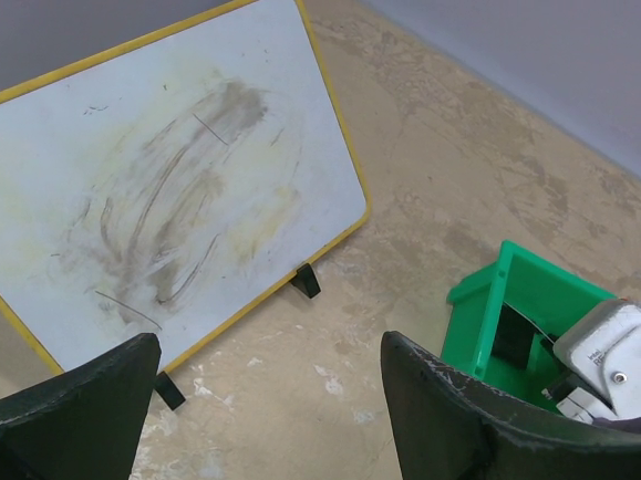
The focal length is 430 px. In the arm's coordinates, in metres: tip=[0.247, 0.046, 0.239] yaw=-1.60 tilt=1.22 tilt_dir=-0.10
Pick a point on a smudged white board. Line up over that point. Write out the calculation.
Smudged white board: pixel (140, 194)
Spot straight below the gripper: (222, 399)
Offset right in the picture ~ -0.071 m
Offset up in the picture ~ 0.126 m
Picture right, in the arm's axes = (cos(yaw), sin(yaw)) = (cos(-1.60), sin(-1.60)) = (-0.029, -1.000)
Picture up, in the arm's axes = (-sin(yaw), cos(yaw)) = (1.000, -0.029)
Move = offset right * picture right + offset up * picture up = -0.071 * (-0.029, -1.000) + 0.126 * (1.000, -0.029) = (0.128, 0.067) m
Target = tip + move = (0.247, 0.046) + (0.128, 0.067) = (0.375, 0.113) m
Length of the move = sqrt(0.128**2 + 0.067**2) = 0.144 m
Lined up before the move (within 0.02 m)? 0.144 >= 0.02, so no
